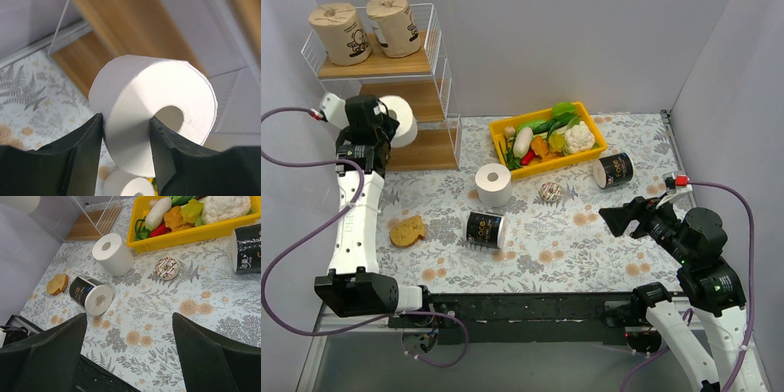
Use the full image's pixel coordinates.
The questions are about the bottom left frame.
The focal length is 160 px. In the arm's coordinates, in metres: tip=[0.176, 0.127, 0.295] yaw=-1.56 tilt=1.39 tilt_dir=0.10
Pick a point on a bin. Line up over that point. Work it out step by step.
Bin: pixel (183, 236)
Where the gripper would land: (184, 356)
Gap right in the picture: about 0.055 m
Gap up in the picture: about 0.322 m
Picture right, in the arm's axes = (cos(yaw), sin(yaw)) = (cos(-1.56), sin(-1.56)) = (0.011, -1.000)
Picture up, in the arm's axes = (-sin(yaw), cos(yaw)) = (1.000, 0.011)
Move = gap right * picture right + gap up * picture up = 0.055 * (0.011, -1.000) + 0.322 * (1.000, 0.011) = (0.323, -0.051) m
Goal = tip + move = (0.176, 0.127) + (0.323, -0.051) = (0.499, 0.076) m
Length of the move = sqrt(0.323^2 + (-0.051)^2) = 0.327 m
Lined up already (within 0.02 m)? 0.327 >= 0.02, so no
